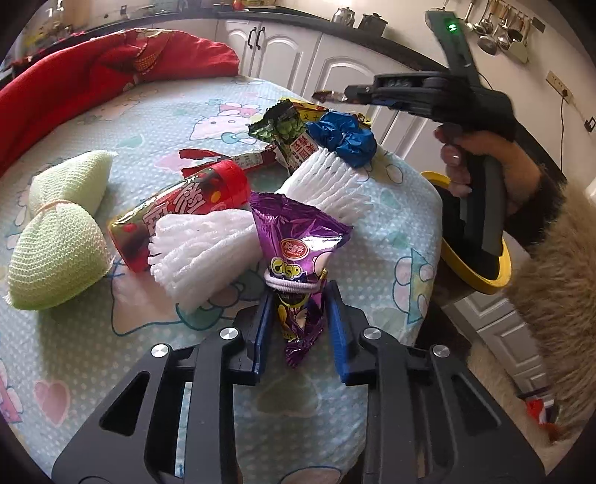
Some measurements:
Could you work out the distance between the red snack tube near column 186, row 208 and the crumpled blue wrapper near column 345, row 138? 185 mm
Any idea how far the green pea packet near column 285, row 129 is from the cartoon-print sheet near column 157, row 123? 153 mm
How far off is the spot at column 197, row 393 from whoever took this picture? 49 mm
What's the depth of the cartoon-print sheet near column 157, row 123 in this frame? 198 mm
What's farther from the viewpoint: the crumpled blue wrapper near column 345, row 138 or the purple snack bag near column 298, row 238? The crumpled blue wrapper
